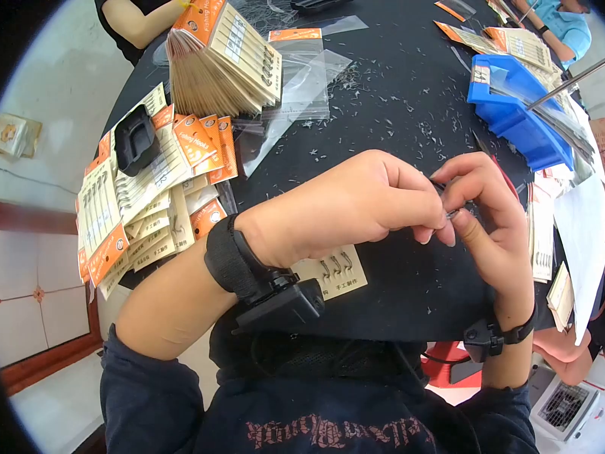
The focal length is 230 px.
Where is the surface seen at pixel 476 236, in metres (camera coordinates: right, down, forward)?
(0.133, 0.005, 0.143)

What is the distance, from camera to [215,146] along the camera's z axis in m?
0.203

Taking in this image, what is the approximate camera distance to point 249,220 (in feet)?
0.478

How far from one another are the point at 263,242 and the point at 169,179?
12.7 cm

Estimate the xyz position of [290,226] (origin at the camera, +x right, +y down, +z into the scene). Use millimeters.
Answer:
(-7, 0, 139)

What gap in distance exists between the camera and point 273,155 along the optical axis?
229 mm

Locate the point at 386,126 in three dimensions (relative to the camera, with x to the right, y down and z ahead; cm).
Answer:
(9.1, -11.3, 22.9)

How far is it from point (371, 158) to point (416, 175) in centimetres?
3.5

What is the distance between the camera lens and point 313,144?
228 mm

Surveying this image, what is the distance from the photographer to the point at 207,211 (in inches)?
8.88

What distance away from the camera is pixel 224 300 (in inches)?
6.44

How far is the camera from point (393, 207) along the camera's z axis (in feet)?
0.410

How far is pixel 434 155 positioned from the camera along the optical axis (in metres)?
0.226

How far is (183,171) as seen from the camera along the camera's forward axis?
19.5 cm

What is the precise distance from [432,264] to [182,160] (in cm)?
27.5
